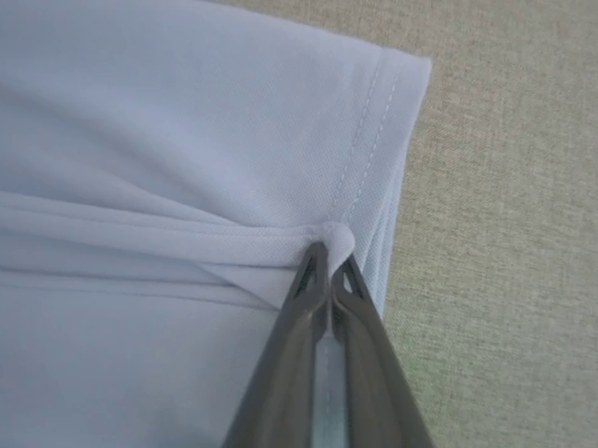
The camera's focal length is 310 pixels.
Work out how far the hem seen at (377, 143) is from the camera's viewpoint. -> 107 mm.
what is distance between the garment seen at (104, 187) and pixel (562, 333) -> 170 mm.
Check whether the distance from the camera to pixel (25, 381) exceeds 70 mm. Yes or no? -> Yes.
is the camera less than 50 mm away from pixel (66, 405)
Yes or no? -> No.
